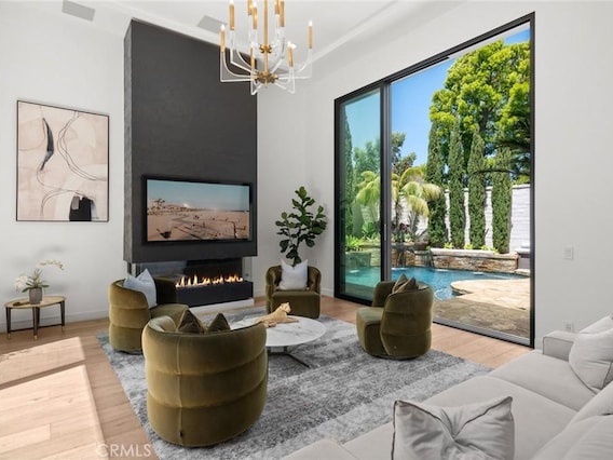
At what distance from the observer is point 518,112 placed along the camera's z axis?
428 cm

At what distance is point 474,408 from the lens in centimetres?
110

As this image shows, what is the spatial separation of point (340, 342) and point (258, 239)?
2.79 meters

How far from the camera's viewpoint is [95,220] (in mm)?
4698

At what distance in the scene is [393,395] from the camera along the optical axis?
8.70 feet

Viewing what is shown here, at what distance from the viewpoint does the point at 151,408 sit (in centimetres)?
214

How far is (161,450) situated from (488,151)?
449 cm

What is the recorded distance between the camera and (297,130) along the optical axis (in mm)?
6518

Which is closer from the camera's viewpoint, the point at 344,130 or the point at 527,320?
the point at 527,320

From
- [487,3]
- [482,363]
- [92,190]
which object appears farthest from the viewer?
[92,190]

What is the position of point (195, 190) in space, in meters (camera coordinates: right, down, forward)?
(-1.53, -0.54, 5.06)

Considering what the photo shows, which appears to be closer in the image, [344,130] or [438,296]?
[438,296]

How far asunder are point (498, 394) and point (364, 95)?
4748mm

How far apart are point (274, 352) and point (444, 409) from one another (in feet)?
8.09

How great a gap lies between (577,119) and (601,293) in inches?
60.5

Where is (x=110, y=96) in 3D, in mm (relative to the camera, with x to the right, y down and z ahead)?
(-2572, -1749, 4804)

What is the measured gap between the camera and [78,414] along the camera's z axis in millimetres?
2443

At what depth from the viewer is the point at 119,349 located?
11.4 feet

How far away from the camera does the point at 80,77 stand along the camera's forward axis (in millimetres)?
4595

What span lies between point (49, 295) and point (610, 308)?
5807 mm

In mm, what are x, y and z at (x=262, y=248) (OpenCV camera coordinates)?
(-735, 316, 6158)

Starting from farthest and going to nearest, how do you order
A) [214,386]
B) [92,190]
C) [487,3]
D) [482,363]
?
[92,190] > [487,3] > [482,363] > [214,386]
